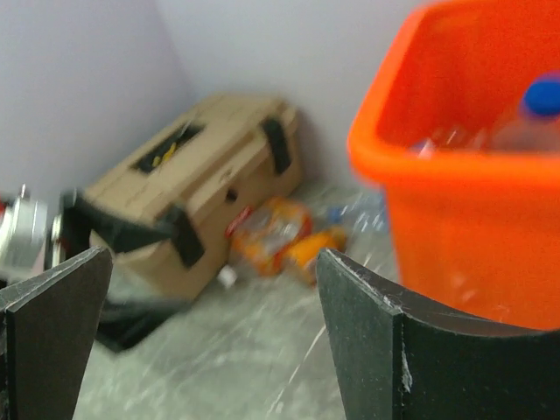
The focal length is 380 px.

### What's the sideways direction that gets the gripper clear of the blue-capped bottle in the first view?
left

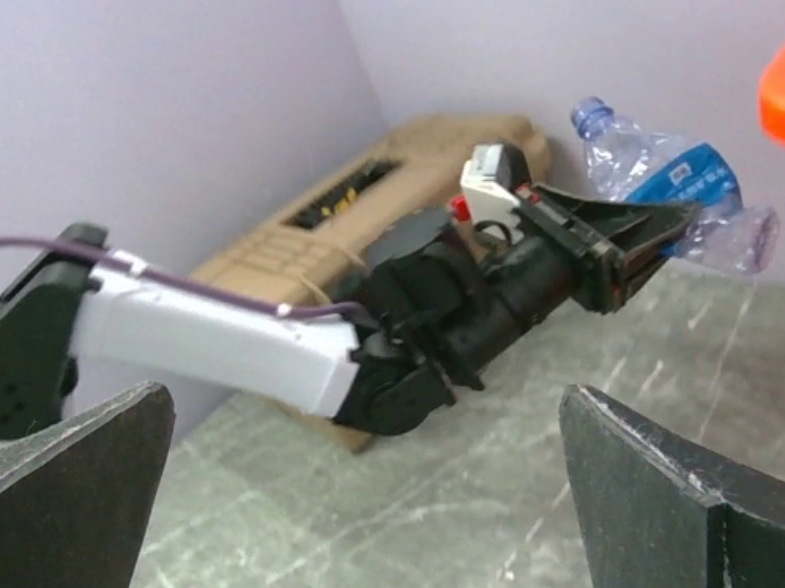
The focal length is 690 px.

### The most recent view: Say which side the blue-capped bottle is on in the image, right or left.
right

